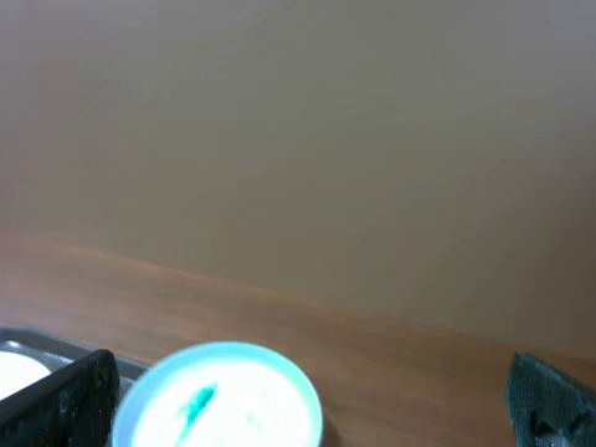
Q1. Tell me how far into the scene point column 56, row 234 sits, measured from the camera. Answer in inches.
A1. 29.2

Q2. I want to know how far point column 427, row 324 is from the camera. Answer in inches.
A2. 24.8

Q3. Compute the depth of point column 129, row 219 in camera coordinates. Answer in inches.
A3. 27.4

